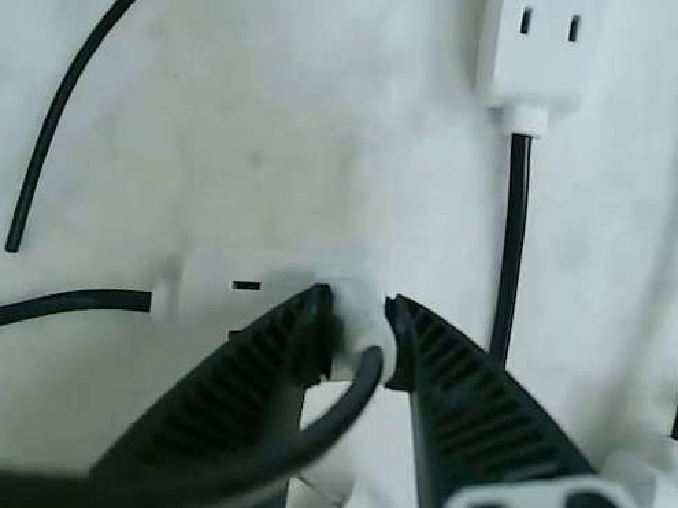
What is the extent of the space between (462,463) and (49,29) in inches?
6.57

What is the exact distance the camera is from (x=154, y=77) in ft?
0.577

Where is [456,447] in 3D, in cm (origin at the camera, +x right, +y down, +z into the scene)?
(1.7, 2.7, 8.9)

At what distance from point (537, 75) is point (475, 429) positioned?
9.2 cm

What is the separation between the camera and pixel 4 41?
0.183 metres

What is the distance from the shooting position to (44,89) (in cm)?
18.0

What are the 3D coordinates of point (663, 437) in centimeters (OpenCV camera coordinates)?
(7.9, 4.4, 15.0)

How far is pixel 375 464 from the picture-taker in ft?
0.546

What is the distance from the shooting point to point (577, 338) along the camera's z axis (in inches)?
6.41

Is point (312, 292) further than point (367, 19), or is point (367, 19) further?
point (367, 19)

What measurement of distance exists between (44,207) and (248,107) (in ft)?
0.207

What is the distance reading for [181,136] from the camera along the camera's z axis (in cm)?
17.4

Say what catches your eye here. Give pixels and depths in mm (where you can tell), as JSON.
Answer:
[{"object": "white plug", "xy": [210, 292], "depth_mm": 154}, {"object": "cords", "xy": [514, 237]}, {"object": "outlet socket", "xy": [548, 11], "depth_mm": 146}]

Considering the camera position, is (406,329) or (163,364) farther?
(163,364)

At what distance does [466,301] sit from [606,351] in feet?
0.126

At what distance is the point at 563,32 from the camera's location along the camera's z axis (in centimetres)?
14.6

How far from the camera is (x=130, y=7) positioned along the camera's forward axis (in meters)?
0.176
